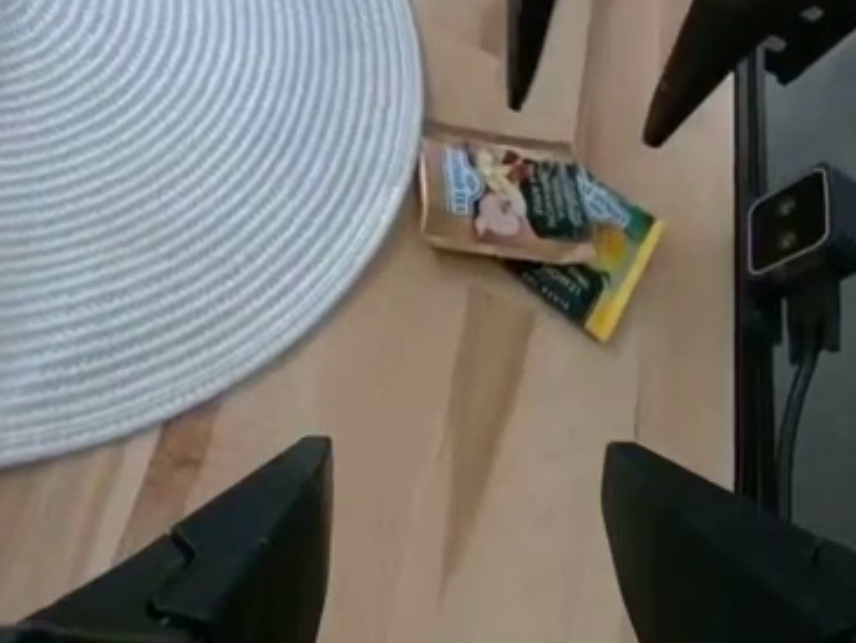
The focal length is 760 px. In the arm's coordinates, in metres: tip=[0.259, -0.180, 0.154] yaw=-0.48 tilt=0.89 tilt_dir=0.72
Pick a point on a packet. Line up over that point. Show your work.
Packet: pixel (499, 188)
Where the gripper would land: (248, 606)
Offset right in the image ≈ 0.084 m
Offset up in the image ≈ 0.170 m
Image right, in the arm's axes = (cos(yaw), sin(yaw)) = (cos(-0.48), sin(-0.48)) = (0.887, -0.462)
Image up, in the arm's axes = (-sin(yaw), cos(yaw)) = (0.462, 0.887)
Move = offset right · image right + offset up · image up = 0.084 · (0.887, -0.462) + 0.170 · (0.462, 0.887) = (0.153, 0.112) m
Goal = tip + move = (0.259, -0.180) + (0.153, 0.112) = (0.412, -0.068) m
Length of the move = √(0.153² + 0.112²) = 0.190 m
Lined up already (within 0.02 m)? 0.190 ≥ 0.02, so no
